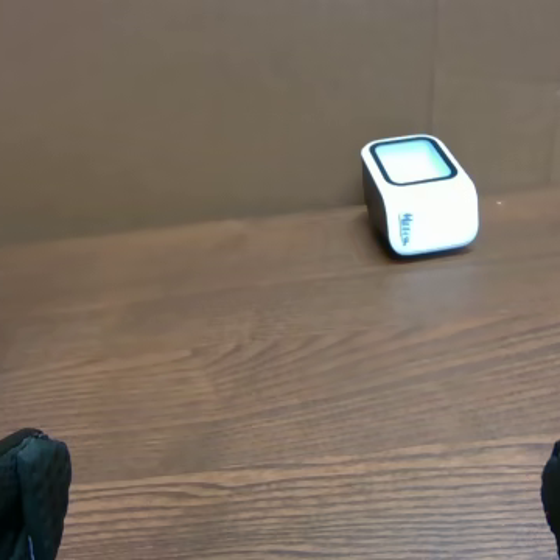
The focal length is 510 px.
How much farther forward along the gripper's pointing direction is the scanner than the fingertips in cm?
38.4 cm
left or right of the jaws: the scanner
Right
